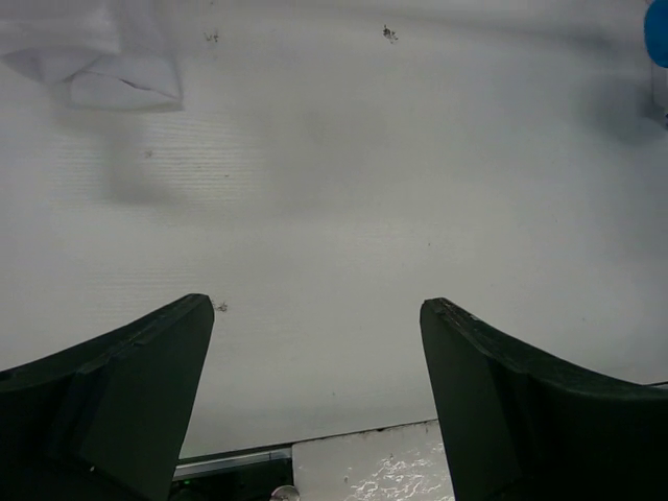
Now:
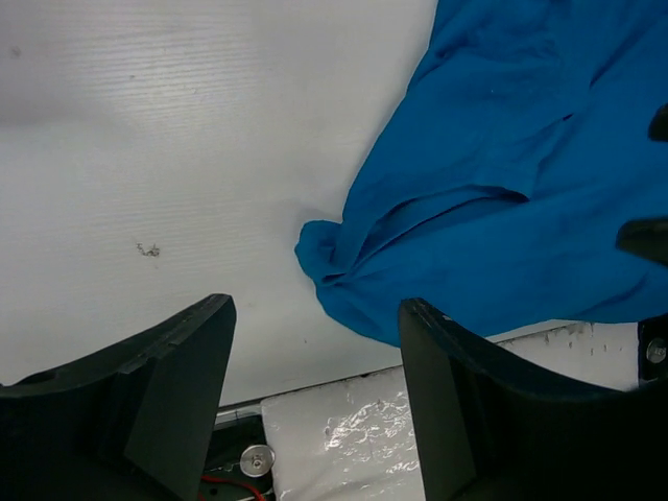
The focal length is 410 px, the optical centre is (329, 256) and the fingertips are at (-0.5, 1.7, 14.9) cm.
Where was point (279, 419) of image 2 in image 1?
[306, 462]
